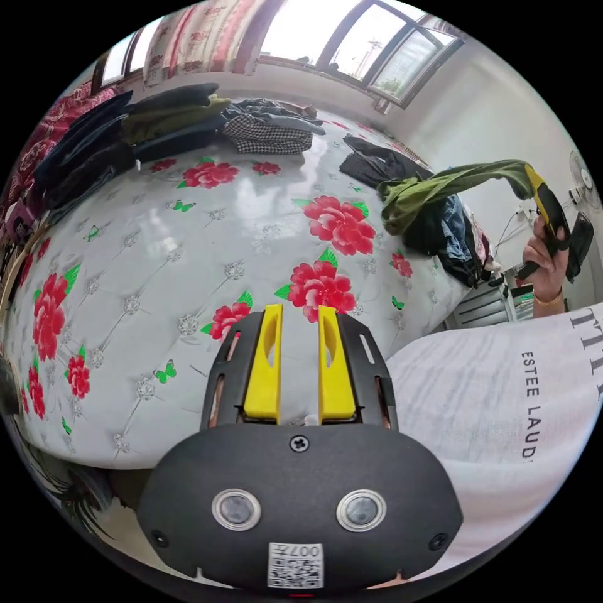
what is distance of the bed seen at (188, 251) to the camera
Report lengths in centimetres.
28.9 centimetres
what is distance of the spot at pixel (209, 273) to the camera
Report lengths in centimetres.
29.0 centimetres
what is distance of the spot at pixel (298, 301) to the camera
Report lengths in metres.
0.324 metres
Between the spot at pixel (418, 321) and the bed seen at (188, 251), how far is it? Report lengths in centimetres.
55.8 centimetres
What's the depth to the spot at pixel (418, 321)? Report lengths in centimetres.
41.0 centimetres
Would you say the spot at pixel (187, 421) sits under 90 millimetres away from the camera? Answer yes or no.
no
